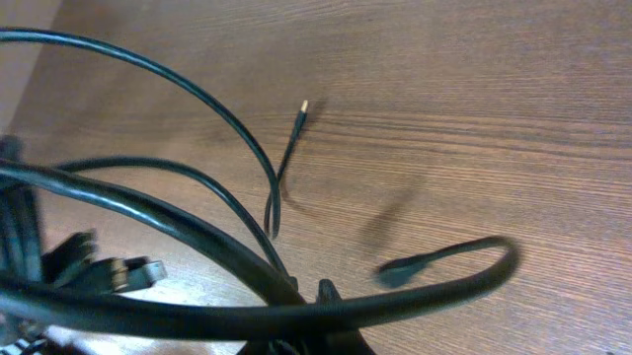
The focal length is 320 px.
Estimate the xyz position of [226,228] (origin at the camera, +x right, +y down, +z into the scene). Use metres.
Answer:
(-0.102, 0.060, 0.377)

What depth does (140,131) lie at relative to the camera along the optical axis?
503 millimetres

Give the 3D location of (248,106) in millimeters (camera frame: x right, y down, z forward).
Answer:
(-84, -92, 415)

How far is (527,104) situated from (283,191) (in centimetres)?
24.4

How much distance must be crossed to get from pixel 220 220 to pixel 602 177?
1.183ft

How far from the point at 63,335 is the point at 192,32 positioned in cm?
49.2

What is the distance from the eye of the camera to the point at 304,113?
1.212 ft

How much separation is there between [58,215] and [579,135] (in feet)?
2.335

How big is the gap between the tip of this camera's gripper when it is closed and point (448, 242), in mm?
208

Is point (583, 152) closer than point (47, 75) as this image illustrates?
Yes

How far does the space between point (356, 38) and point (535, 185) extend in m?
0.239

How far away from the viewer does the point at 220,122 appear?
0.428 meters

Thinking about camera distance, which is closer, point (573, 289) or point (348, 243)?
point (573, 289)

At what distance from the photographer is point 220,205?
1.275ft

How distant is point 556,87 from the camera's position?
0.867 ft

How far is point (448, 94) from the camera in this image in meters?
0.303

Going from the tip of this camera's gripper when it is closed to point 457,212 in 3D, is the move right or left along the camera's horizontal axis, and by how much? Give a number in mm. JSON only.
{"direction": "right", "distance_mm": 123}

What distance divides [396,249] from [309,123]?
0.168 m

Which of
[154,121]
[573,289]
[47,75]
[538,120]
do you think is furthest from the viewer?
[47,75]

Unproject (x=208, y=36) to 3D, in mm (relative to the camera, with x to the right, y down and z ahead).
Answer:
(-162, -217, 494)

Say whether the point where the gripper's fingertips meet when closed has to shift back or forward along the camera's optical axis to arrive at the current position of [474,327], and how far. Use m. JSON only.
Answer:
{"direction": "forward", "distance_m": 0.149}

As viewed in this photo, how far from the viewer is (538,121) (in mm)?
263

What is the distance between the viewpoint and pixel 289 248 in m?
0.332

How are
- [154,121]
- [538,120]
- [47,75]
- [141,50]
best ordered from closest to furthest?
[538,120] < [154,121] < [141,50] < [47,75]

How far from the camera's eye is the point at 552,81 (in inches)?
10.50

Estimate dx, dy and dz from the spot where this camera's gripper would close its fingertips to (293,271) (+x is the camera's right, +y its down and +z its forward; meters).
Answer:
(-0.019, 0.060, 0.228)

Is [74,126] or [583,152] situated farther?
[74,126]
